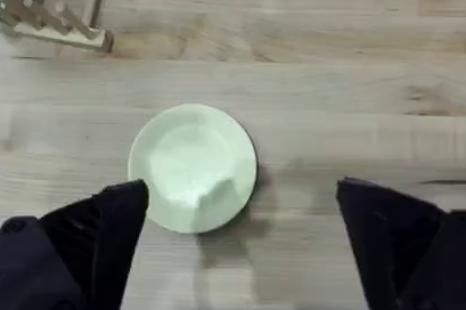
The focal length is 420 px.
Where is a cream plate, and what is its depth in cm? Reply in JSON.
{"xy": [193, 166], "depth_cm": 37.1}
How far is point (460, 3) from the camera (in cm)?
37.6
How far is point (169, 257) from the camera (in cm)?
37.1
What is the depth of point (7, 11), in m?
0.36
